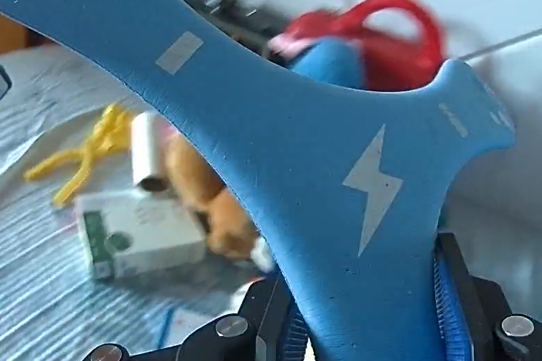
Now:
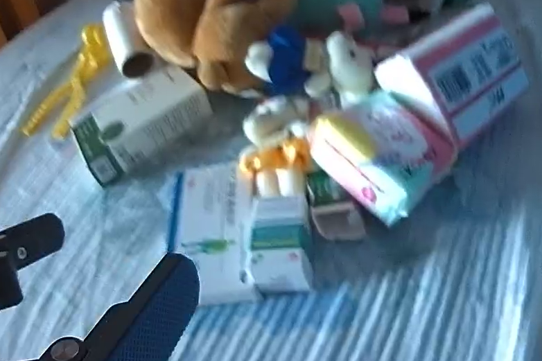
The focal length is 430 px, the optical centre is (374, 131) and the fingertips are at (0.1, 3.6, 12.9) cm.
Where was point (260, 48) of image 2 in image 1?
[269, 243]
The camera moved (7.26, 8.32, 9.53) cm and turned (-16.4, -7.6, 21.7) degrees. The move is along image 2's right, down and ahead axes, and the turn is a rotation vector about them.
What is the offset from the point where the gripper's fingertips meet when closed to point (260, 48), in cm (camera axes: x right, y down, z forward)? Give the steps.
Match in image 1: (269, 243)
Lens distortion: small
Corrected for the turn = (269, 243) rotated by (16.4, 7.6, -21.7) degrees = (353, 138)
Parallax in x = 353 - 260 = 93 px
Pixels from centre = 353 - 374 = -21 px
Depth = (focal length * move right - pixels from centre * move ahead) / parallax = (430 * 7.26 - (-21) * 9.53) / 93 = (3121.8 - (-200.13)) / 93 = 3321.93 / 93 = 35.7 cm
Right of the camera ≈ -9.8 cm
Down from the camera ≈ -7.2 cm
From the fingertips = (right, down, depth) - fingertips = (-9.8, -7.2, 35.7) - (0.1, 3.6, 12.9) = (-9.9, -10.8, 22.8) cm
If I closed now, would that point be between the fingertips? no
